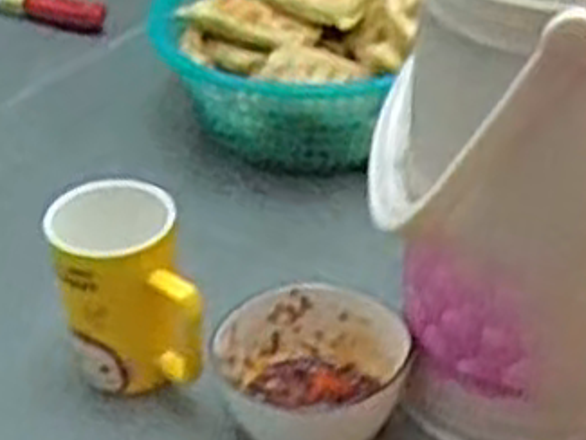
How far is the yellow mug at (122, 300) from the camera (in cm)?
79.3
